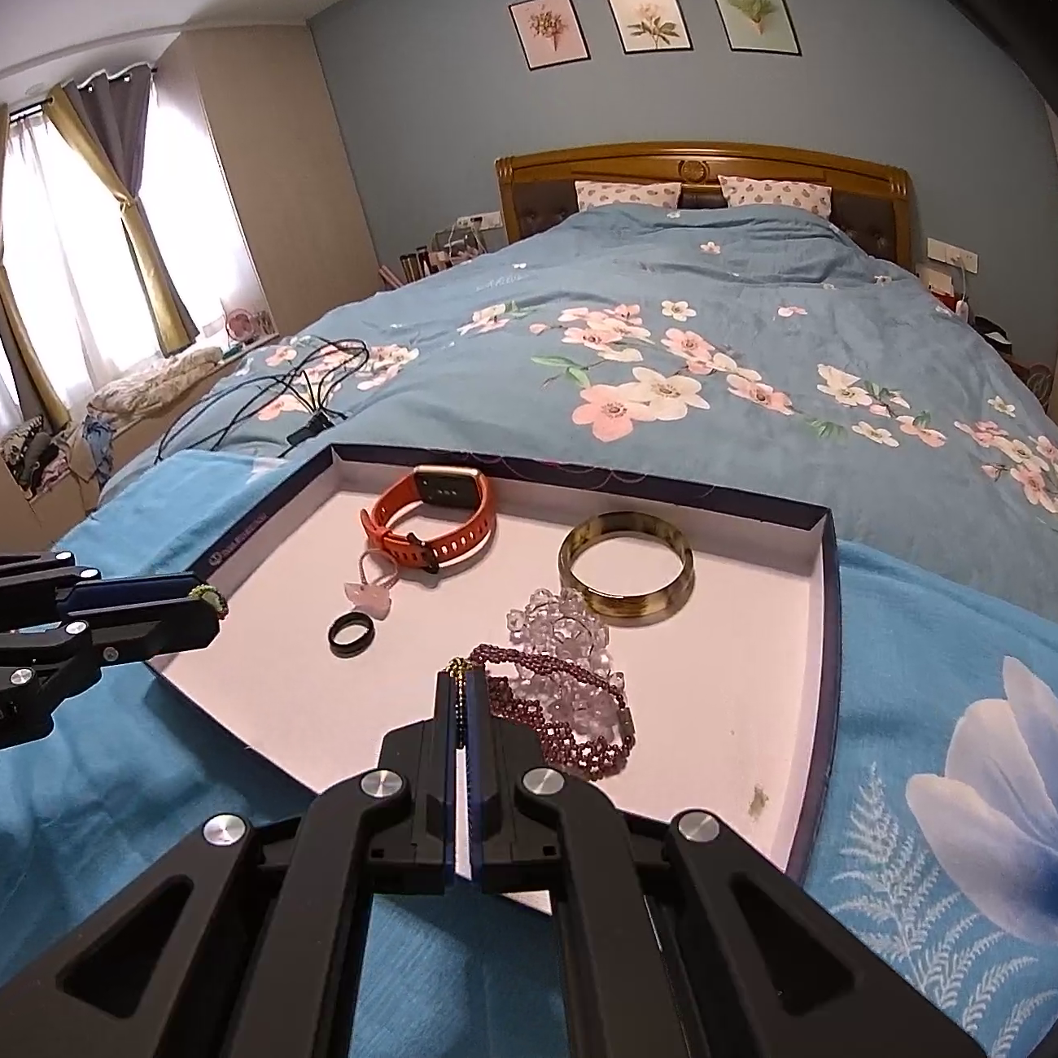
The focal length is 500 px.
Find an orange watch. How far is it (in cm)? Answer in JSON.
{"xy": [441, 487], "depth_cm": 27.4}
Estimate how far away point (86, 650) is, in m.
0.12
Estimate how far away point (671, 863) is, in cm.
6.1
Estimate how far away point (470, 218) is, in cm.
206.8
